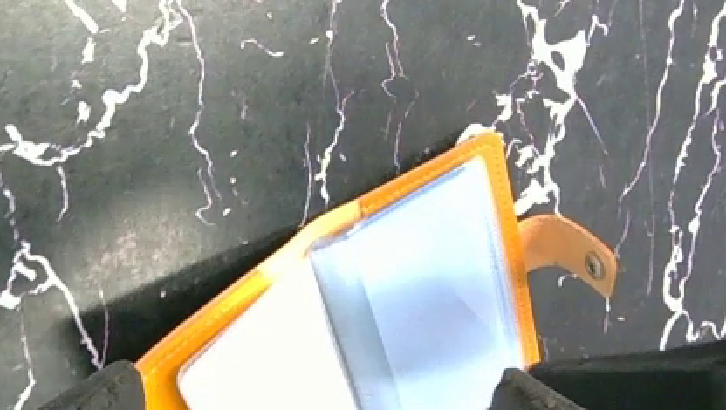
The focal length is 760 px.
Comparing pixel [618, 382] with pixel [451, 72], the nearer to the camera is pixel [618, 382].
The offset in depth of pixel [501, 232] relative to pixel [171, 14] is 0.074m.
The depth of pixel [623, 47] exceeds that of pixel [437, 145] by 0.042m.
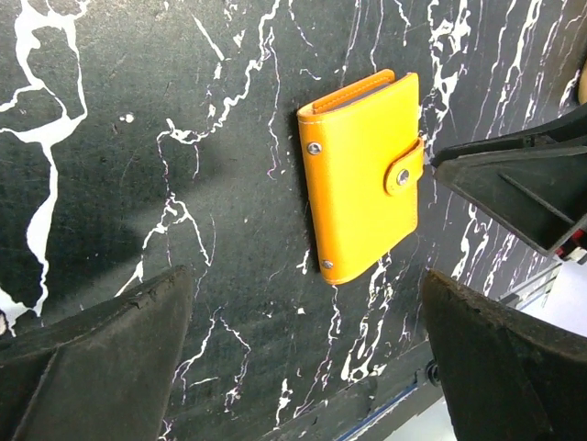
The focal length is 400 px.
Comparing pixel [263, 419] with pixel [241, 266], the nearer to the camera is pixel [241, 266].
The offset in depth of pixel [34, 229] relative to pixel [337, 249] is -0.084m.
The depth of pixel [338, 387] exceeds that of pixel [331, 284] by 0.078m.
